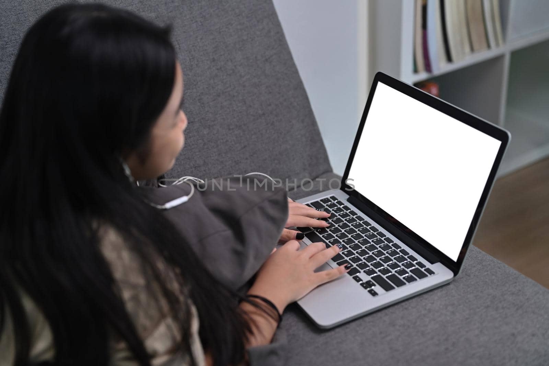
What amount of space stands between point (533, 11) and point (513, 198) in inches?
25.7

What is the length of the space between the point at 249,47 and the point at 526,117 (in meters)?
1.44

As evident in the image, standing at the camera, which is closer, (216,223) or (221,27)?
(216,223)

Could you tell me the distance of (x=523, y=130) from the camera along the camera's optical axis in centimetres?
210

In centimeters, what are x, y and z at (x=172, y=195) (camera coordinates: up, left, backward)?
(-2, 15, -79)

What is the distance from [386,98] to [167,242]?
0.50 meters

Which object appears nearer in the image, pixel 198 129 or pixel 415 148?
pixel 415 148

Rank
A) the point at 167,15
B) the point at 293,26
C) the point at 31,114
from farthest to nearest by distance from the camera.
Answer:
the point at 293,26 > the point at 167,15 > the point at 31,114

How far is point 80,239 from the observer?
565 millimetres

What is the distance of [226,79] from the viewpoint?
111 centimetres

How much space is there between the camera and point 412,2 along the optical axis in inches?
62.2

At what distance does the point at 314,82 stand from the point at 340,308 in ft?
3.60

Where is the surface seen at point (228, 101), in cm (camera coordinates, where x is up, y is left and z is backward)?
(17, 10, -111)

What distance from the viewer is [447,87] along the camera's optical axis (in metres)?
2.02

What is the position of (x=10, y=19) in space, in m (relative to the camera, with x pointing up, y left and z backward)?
(0.30, 0.49, -0.96)

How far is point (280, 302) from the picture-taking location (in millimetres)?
745

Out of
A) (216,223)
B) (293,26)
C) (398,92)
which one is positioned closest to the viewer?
(216,223)

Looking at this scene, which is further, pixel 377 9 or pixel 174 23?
pixel 377 9

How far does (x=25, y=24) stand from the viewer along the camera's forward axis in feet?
3.18

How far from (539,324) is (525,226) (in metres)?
1.13

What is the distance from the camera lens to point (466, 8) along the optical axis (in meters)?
1.66

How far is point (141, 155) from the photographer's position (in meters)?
0.61

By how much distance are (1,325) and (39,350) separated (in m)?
0.05
